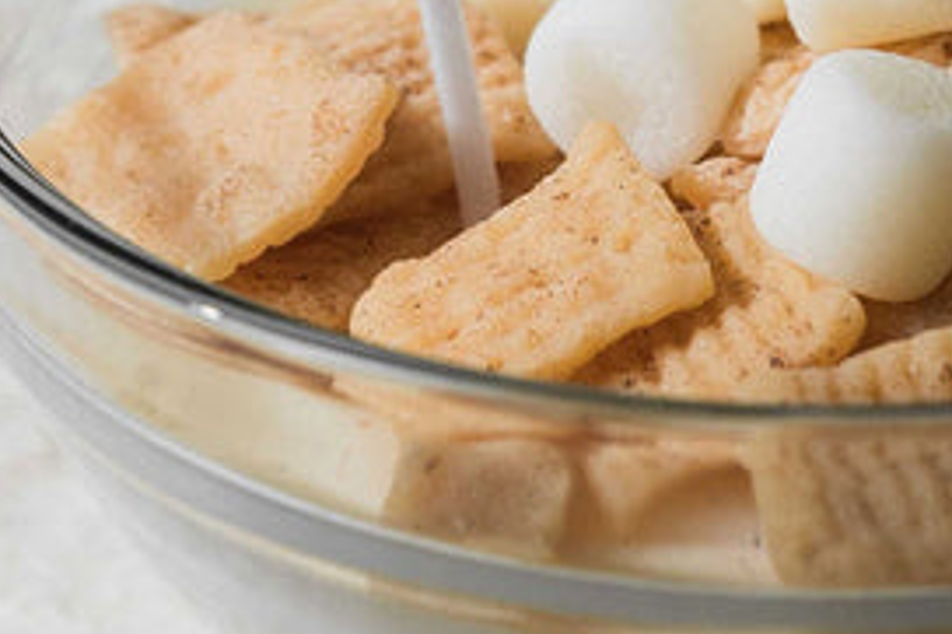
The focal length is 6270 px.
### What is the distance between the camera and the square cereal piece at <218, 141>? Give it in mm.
385 millimetres

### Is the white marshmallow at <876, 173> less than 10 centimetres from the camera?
nope

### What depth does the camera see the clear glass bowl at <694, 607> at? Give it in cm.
34.9 centimetres

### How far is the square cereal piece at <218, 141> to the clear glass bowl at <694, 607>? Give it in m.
0.053 metres

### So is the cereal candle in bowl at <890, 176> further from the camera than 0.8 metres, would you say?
nope

